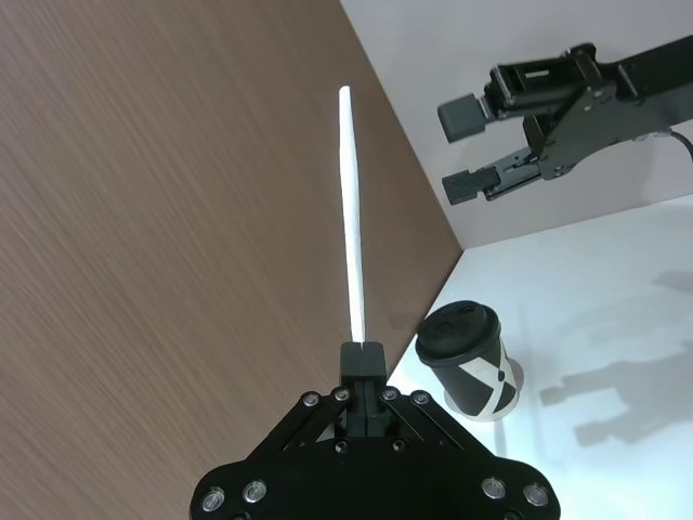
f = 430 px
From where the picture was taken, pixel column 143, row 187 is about 15 in away.
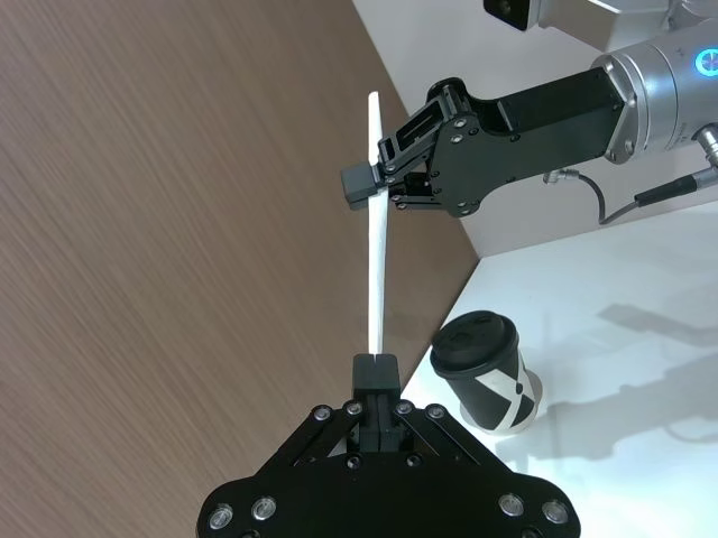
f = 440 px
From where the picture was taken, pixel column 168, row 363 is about 15 in away.
